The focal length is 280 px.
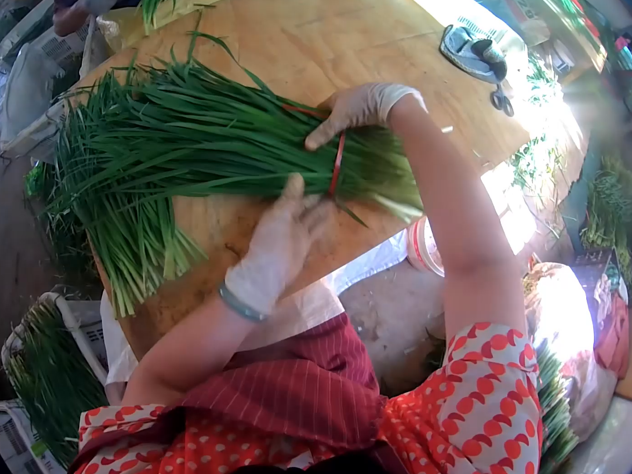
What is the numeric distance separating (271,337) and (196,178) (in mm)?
238

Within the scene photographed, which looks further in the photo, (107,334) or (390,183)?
(107,334)

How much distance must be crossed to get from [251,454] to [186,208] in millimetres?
321

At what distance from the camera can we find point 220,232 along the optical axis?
0.36 m

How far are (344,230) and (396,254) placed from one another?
471 millimetres

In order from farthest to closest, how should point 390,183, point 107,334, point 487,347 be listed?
point 107,334 > point 390,183 > point 487,347

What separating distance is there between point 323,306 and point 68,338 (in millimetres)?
596

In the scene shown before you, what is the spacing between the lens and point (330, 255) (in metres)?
0.37

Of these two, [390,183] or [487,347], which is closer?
[487,347]

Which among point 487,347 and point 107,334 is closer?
point 487,347

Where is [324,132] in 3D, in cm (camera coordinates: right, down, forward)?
(1.1, -11.7, 30.1)

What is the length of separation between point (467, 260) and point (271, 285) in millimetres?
195

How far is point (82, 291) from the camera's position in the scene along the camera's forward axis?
0.75m

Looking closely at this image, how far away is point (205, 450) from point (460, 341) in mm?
210

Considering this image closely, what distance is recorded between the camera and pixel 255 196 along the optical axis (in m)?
0.36

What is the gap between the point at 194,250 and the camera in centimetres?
34.9

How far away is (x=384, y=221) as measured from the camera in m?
0.39

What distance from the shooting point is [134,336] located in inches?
12.90

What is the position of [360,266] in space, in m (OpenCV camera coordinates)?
(0.136, 0.088, 0.831)

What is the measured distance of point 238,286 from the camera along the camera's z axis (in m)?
0.27

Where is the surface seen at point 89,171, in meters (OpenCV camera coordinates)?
(-0.334, -0.100, 0.307)

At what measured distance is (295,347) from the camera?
36.5 cm

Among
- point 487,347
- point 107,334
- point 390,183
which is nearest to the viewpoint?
point 487,347
